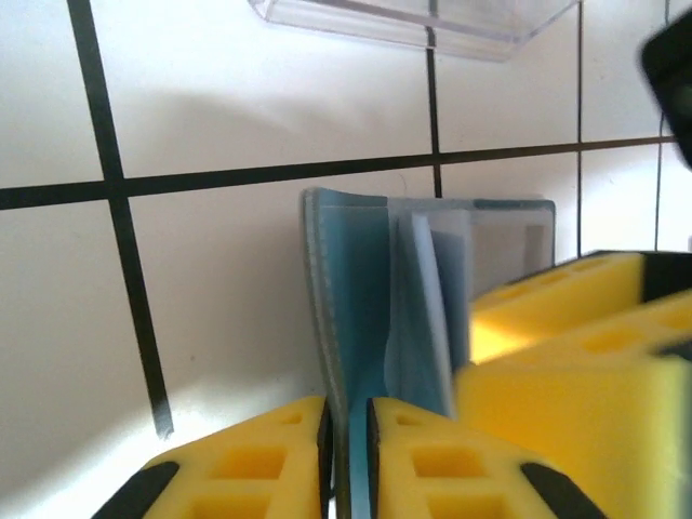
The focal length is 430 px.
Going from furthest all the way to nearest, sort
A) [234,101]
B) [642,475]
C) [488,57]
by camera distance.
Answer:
[488,57], [234,101], [642,475]

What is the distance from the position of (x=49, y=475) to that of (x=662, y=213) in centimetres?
33.0

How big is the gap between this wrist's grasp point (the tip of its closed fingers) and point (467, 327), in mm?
46

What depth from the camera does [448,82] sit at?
145mm

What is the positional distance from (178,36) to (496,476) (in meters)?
0.106

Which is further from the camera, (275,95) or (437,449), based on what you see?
(275,95)

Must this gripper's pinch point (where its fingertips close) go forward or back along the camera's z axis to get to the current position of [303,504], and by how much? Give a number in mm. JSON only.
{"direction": "back", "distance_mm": 37}

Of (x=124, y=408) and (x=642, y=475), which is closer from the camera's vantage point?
(x=642, y=475)

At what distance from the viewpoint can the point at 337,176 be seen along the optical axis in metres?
0.123

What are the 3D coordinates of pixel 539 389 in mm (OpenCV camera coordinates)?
(33, 22, 73)

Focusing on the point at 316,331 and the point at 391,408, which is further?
the point at 316,331

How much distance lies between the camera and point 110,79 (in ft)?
0.288

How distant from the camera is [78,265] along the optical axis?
0.088 m

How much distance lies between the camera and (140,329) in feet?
0.316

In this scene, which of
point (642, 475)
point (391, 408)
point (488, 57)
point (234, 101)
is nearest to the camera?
point (642, 475)

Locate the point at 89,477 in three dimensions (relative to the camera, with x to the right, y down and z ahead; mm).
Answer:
(-56, 47, 93)

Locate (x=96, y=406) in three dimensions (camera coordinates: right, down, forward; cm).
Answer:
(-5.4, 3.1, 9.2)

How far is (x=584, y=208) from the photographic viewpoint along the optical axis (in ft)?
0.690

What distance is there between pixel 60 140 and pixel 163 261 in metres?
0.031

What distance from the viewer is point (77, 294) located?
8.8 cm

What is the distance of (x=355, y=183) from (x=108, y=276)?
70 mm

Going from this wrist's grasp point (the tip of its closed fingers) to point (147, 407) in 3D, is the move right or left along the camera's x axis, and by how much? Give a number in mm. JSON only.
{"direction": "left", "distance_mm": 47}

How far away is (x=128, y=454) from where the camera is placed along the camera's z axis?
0.097 meters

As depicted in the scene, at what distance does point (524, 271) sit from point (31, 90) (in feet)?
0.571

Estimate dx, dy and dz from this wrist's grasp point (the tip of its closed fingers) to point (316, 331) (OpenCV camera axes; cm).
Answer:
(-0.9, -1.5, 2.7)

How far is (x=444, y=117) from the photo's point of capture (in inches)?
5.75

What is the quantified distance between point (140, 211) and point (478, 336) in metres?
0.092
